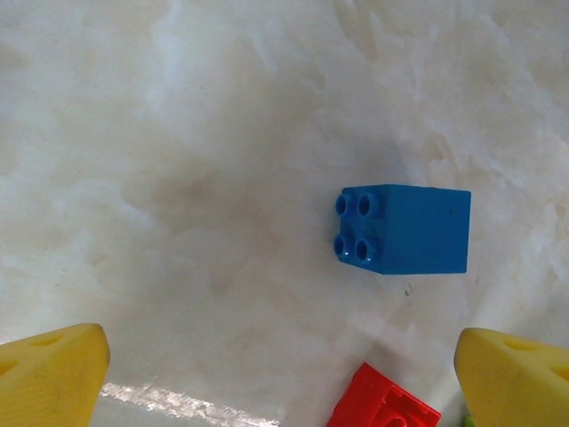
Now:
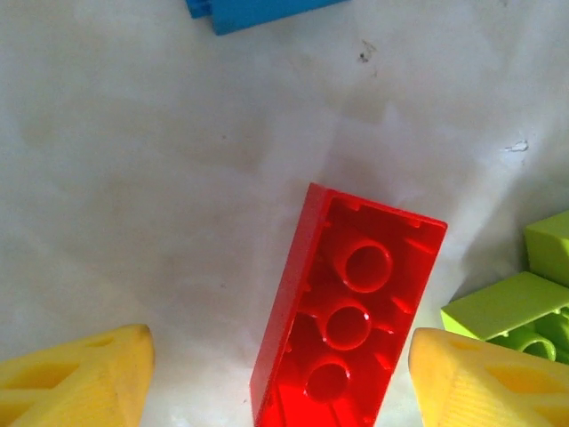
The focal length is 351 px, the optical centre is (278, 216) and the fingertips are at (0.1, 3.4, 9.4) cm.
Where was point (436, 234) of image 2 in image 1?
[434, 419]
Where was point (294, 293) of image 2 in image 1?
out of view
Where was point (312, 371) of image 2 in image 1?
out of view
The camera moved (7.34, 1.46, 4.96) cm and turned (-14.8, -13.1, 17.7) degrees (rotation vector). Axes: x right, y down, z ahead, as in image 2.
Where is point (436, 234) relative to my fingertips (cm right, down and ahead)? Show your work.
Same point in image 1: (434, 419)
Lens distortion: small
Without the rotation = (434, 419) rotated by (14.8, 13.1, -17.7) degrees = (567, 264)
Disparity in x = 567 - 436 = 131 px
Pixels from centre = 567 - 278 = 289 px
Depth = (focal length * move right - pixels from centre * move ahead) / disparity = (351 * 7.34 - 289 * 4.96) / 131 = (2576.34 - 1433.44) / 131 = 1142.9 / 131 = 8.7 cm
Right of the camera = (x - centre x) * depth / focal length = (436 - 278) * 8.7 / 351 = 3.9 cm
Down from the camera = (y - centre y) * depth / focal length = (234 - 216) * 8.7 / 351 = 0.4 cm
Offset = (right, down, depth) - fingertips = (3.9, 0.4, 8.7) - (0.1, 3.4, 9.4) = (3.8, -3.0, -0.7) cm
Between the fingers? no
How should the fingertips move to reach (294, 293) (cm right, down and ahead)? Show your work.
Same point in image 1: out of view, so can't triangulate
Depth ≈ 8.5 cm
Right of the camera = (x - centre x) * depth / focal length = (294 - 278) * 8.5 / 351 = 0.4 cm
Down from the camera = (y - centre y) * depth / focal length = (293 - 216) * 8.5 / 351 = 1.9 cm
Offset = (right, down, depth) - fingertips = (0.4, 1.9, 8.5) - (0.1, 3.4, 9.4) = (0.3, -1.5, -0.9) cm
Between the fingers? maybe
